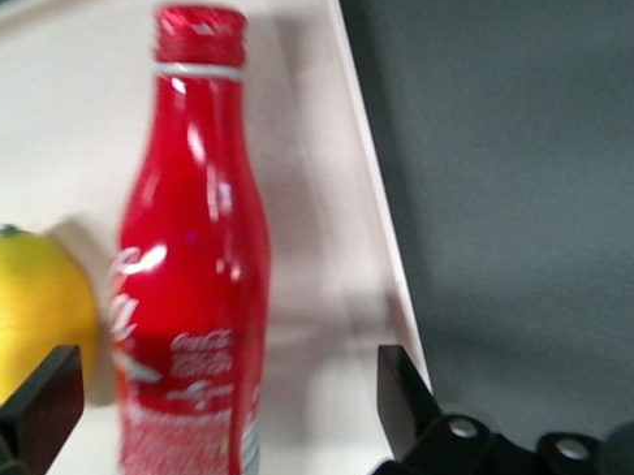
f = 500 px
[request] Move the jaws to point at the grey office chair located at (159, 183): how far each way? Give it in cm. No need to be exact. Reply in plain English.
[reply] The camera can't see the grey office chair from here.
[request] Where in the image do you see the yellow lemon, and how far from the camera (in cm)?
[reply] (14, 315), 17cm
